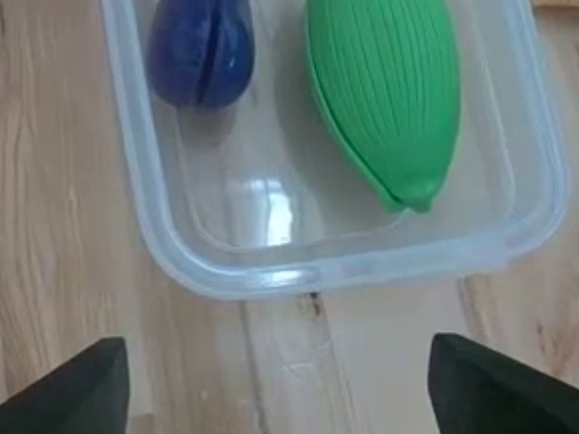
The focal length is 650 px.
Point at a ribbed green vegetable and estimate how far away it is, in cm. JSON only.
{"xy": [383, 56], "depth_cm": 19.1}
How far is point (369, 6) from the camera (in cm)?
19.3
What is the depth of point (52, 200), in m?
0.213
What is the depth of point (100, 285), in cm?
20.9
